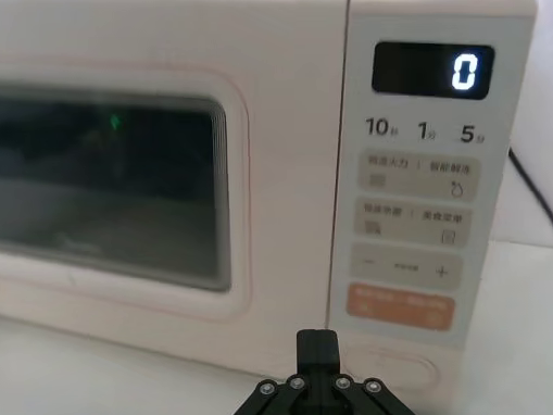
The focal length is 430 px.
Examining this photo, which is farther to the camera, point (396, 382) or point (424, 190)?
point (396, 382)

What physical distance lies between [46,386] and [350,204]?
282 mm

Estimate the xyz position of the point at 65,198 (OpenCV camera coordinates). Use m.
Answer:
(-0.146, -0.007, 0.302)

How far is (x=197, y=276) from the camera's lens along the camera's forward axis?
0.29m

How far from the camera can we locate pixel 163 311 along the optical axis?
31.2 cm

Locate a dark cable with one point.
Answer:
(540, 200)

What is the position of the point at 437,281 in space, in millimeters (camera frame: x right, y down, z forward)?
(88, 41, 232)

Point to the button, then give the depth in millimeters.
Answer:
(417, 369), 258 millimeters

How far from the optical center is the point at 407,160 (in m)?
0.21

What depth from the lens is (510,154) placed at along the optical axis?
18.55 inches

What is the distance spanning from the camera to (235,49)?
21.9 centimetres

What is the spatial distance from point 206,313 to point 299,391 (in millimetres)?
164

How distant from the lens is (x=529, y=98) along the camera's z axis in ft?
1.44

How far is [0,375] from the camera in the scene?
358mm

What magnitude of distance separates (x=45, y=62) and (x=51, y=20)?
0.087 ft

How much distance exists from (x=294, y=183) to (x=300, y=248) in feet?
0.13

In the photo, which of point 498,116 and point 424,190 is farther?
point 424,190

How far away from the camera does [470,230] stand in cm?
21.6

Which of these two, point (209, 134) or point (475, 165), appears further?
point (209, 134)
